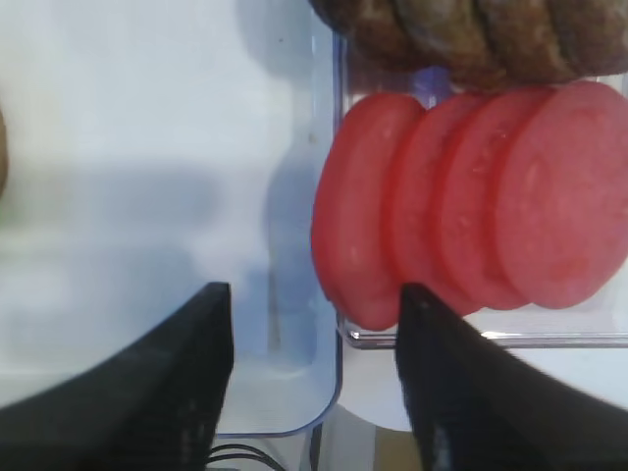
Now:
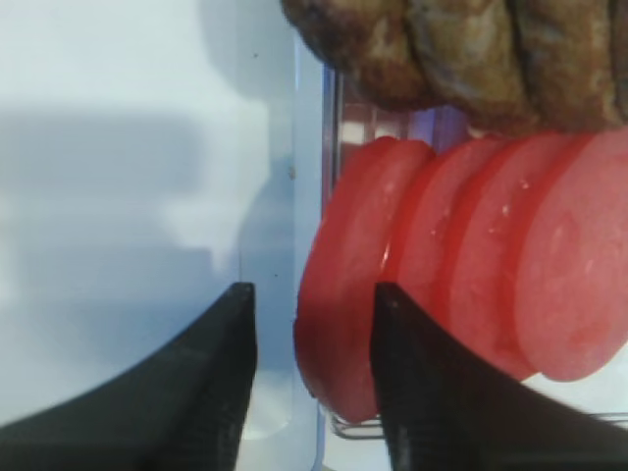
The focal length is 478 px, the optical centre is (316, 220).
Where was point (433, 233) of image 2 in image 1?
[424, 170]
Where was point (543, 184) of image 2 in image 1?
[515, 131]
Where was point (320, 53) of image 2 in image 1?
[324, 16]
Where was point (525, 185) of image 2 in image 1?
[503, 135]
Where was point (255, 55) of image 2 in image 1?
[279, 42]
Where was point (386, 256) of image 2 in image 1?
[385, 187]
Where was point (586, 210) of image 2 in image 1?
[556, 154]
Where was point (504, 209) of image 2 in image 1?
[484, 152]
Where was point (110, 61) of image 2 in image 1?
[165, 51]
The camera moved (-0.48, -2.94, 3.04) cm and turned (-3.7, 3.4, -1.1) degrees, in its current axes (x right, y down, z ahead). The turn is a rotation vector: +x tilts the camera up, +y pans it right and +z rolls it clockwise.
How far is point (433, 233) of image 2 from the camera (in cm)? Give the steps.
In image 1: (424, 170)
Lens distortion: small
Corrected for the turn = (424, 170) rotated by (3.7, -3.4, 1.1) degrees = (397, 141)
Disparity in y = 141 − 233 = -92 px
Pixels from centre = 141 − 220 = -79 px
Depth = (focal length × move down − pixels from centre × move ahead) ÷ disparity = (478 × (-2.94) − (-79) × 3.04) ÷ (-92) = (-1405.32 − (-240.16)) ÷ (-92) = -1165.16 ÷ (-92) = 12.7 cm
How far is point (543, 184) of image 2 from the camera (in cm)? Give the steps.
In image 1: (515, 131)
Lens distortion: small
Corrected for the turn = (515, 131) rotated by (3.7, -3.4, 1.1) degrees = (487, 105)
Disparity in y = 105 − 184 = -79 px
Pixels from centre = 105 − 220 = -115 px
Depth = (focal length × move down − pixels from centre × move ahead) ÷ disparity = (478 × (-2.94) − (-115) × 3.04) ÷ (-79) = (-1405.32 − (-349.6)) ÷ (-79) = -1055.72 ÷ (-79) = 13.4 cm
